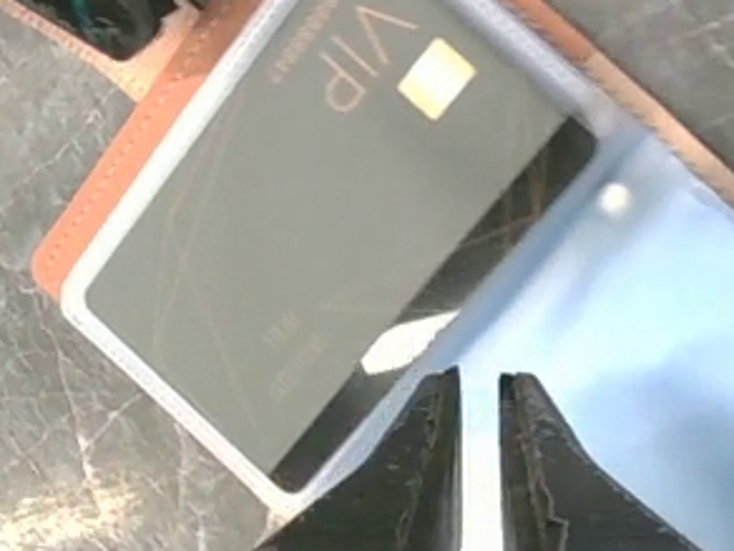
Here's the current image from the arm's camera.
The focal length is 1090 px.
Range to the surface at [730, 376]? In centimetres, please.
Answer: 17.9cm
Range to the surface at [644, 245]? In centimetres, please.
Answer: 17.7cm
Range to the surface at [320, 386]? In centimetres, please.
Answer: 19.7cm
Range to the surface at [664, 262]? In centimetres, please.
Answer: 17.7cm
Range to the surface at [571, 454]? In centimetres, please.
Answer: 10.9cm
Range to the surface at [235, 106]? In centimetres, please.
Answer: 19.6cm
